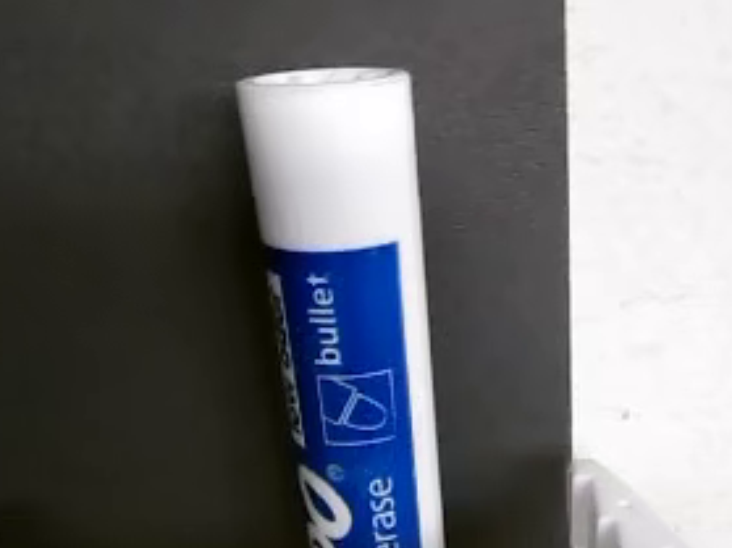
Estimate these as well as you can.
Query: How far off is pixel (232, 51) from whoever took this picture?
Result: The z-distance from the camera to pixel (232, 51) is 115 mm.
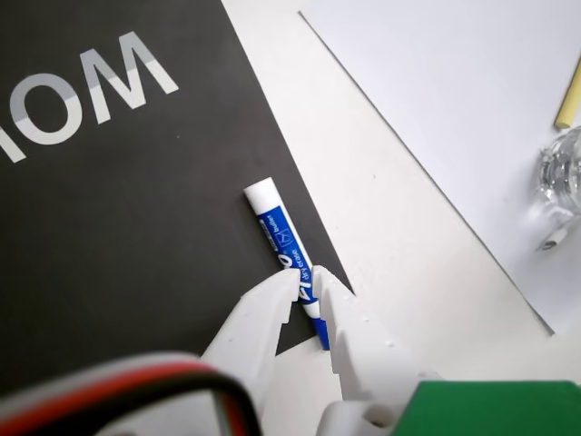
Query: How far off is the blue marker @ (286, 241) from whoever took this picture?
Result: The z-distance from the camera to the blue marker @ (286, 241) is 184 mm.
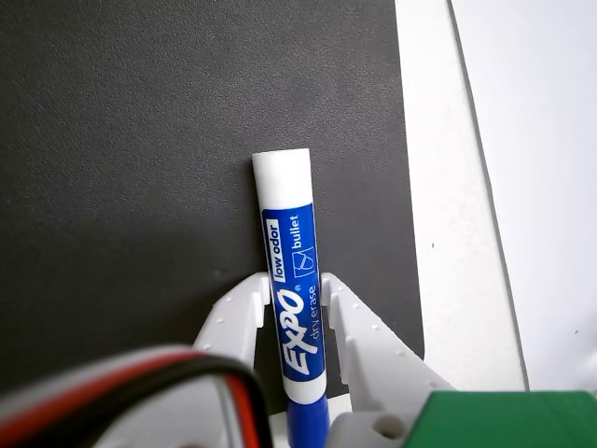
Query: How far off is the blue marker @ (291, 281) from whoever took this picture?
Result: The z-distance from the camera to the blue marker @ (291, 281) is 133 mm.
